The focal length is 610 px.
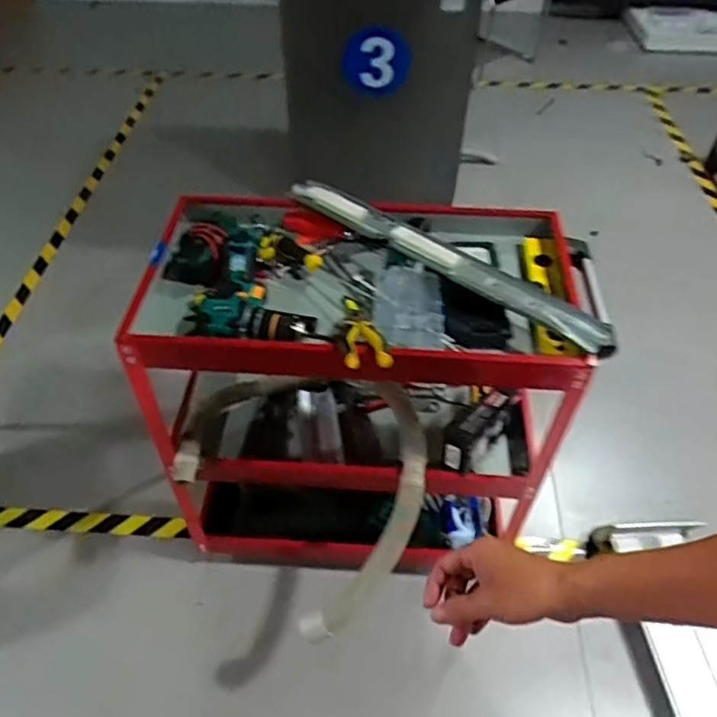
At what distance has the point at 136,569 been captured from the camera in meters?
1.30

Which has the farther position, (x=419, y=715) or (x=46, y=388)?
(x=46, y=388)

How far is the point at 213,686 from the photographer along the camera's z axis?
118.7 cm

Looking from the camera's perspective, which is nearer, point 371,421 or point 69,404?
point 371,421

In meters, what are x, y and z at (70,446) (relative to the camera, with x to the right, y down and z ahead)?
(-0.715, 0.219, 1.526)

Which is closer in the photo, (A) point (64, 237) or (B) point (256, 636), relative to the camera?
(B) point (256, 636)

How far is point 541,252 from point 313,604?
2.765 ft

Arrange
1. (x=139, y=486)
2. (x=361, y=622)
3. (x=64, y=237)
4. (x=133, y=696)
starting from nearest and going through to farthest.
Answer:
(x=133, y=696)
(x=361, y=622)
(x=139, y=486)
(x=64, y=237)

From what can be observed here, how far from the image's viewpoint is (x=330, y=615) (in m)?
1.28

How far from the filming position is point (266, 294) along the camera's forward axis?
930 millimetres

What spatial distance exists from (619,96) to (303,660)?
2.37m

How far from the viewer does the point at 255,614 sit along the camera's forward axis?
1.27 meters

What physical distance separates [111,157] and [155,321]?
1.68 metres

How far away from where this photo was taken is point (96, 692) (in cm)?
114.5

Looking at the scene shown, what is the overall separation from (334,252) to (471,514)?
670 mm

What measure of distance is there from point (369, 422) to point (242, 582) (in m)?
0.46

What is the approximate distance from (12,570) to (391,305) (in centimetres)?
100.3

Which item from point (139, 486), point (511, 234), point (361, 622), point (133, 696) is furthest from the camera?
point (139, 486)

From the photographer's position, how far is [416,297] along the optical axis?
929mm

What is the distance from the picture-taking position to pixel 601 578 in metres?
0.44

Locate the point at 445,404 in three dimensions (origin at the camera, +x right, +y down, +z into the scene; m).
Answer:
(0.169, 0.090, 1.198)

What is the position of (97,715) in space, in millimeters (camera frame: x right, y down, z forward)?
(-478, 654, 1125)

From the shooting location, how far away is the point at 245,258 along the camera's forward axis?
937mm
